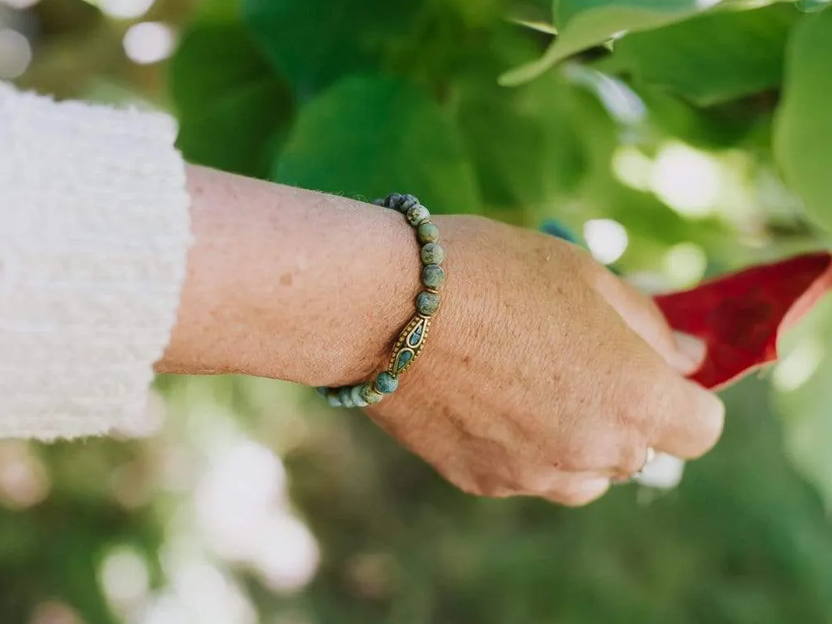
1. Let me know the depth of the bracelet at <416, 322>.
47.7 cm
